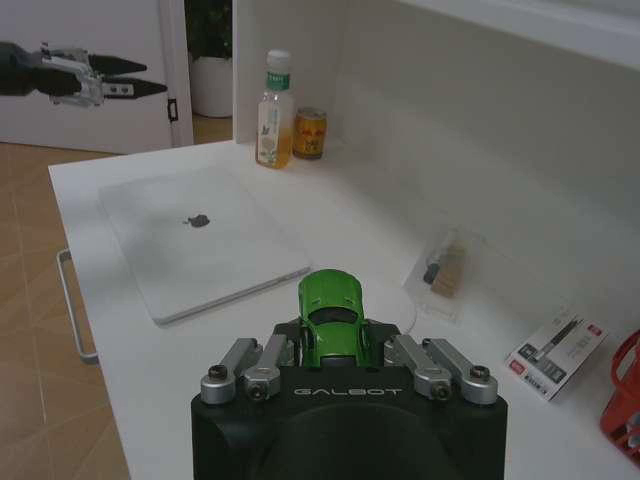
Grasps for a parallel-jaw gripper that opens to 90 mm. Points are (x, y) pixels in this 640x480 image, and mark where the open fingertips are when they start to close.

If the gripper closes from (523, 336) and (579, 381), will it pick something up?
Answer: Yes

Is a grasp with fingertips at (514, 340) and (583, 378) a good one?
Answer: Yes

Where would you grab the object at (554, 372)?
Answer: [[526, 330], [586, 375]]

